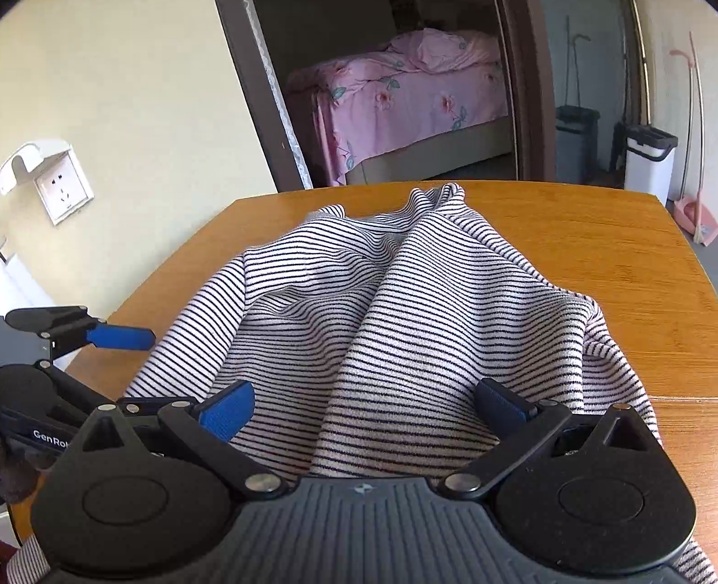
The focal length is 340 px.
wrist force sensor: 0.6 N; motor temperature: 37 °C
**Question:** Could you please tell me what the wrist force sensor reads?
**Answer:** It reads 0.6 N.

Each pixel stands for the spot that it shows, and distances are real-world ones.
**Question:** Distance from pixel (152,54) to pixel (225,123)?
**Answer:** The real-world distance between pixel (225,123) and pixel (152,54) is approximately 0.188 meters.

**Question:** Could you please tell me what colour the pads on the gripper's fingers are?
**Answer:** The pads on the gripper's fingers are blue.

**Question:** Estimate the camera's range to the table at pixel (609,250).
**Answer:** Looking through the camera, the table at pixel (609,250) is about 0.215 meters away.

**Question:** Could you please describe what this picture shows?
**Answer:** A striped garment lies bunched up on a wooden table in front of a robot's gripper, with a bed and a bin visible in the background.

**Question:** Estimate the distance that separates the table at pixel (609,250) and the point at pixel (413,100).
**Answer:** A straight line from the table at pixel (609,250) to the point at pixel (413,100) would be 1.301 meters long.

